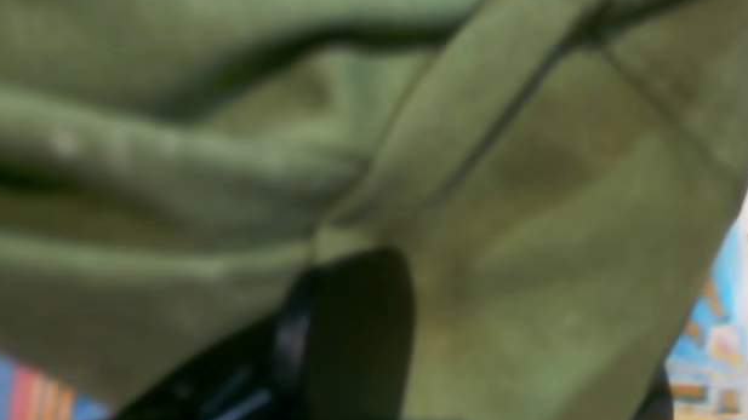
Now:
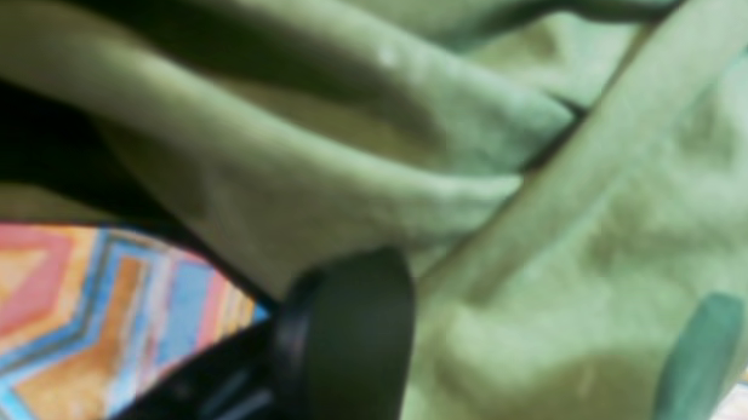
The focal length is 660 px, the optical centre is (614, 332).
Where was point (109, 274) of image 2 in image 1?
out of view
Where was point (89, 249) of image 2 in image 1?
out of view
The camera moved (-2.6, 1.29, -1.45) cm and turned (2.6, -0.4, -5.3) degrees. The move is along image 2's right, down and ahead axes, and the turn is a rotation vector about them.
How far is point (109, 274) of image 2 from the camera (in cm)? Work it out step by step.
Match in image 1: out of view, so can't triangulate
Estimated depth: about 13.0 cm
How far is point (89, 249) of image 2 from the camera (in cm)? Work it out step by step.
Match in image 1: out of view, so can't triangulate
Estimated depth: about 12.8 cm
